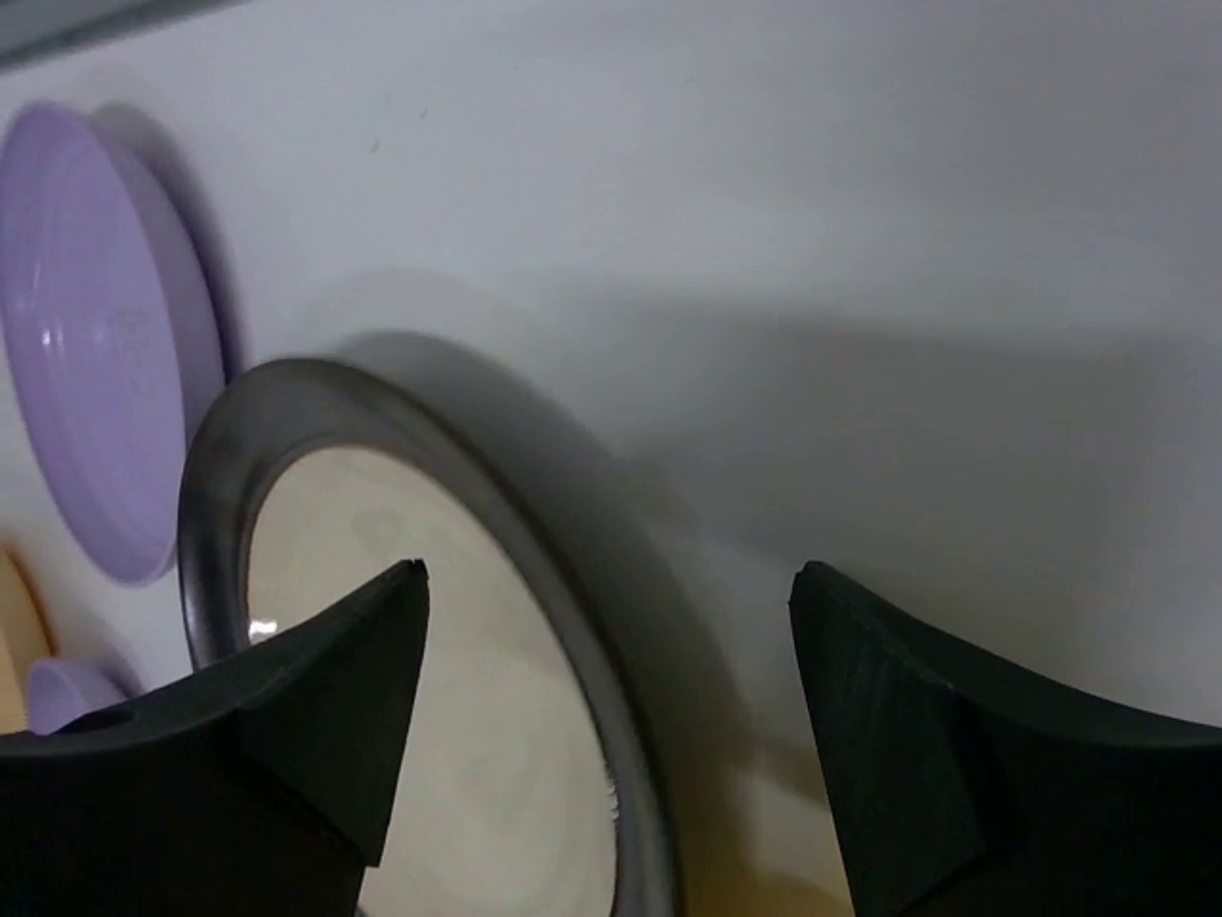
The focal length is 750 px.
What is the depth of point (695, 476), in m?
0.16
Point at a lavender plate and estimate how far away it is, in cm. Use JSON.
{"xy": [111, 342], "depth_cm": 33.5}
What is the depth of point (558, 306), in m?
0.17
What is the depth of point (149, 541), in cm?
34.4
